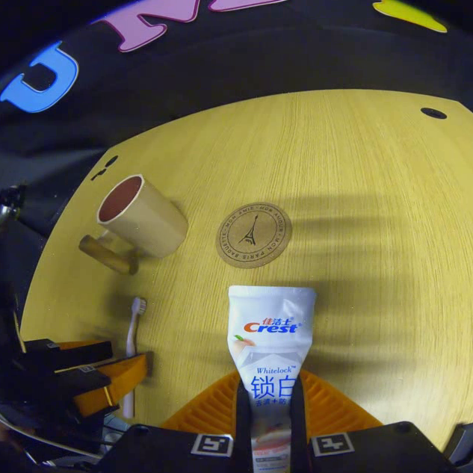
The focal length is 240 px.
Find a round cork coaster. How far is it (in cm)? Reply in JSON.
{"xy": [254, 234], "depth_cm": 27.6}
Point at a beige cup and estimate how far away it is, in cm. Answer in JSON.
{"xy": [137, 213], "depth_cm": 23.4}
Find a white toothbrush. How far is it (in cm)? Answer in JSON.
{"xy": [137, 308], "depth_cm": 27.9}
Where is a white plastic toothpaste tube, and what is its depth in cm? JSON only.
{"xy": [270, 310], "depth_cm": 13.4}
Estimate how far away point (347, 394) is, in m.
0.174
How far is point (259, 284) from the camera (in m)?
0.248
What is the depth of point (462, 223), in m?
0.196
